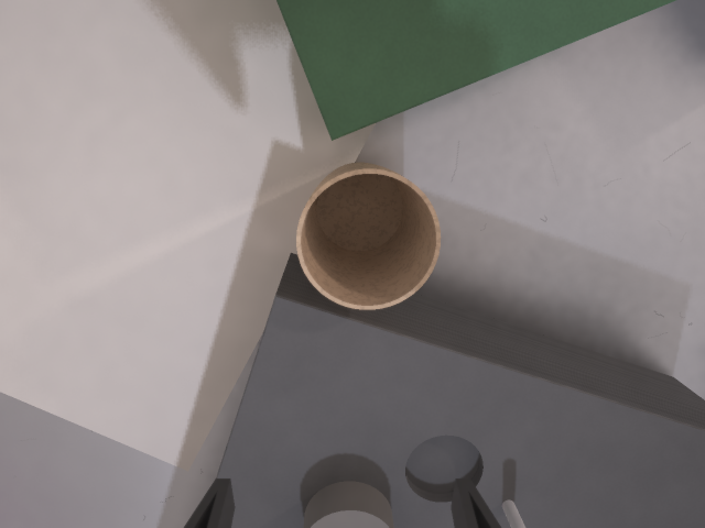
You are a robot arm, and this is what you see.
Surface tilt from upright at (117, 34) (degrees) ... 90
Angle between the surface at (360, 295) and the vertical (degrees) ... 1
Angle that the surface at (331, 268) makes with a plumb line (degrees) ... 2
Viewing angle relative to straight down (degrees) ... 16
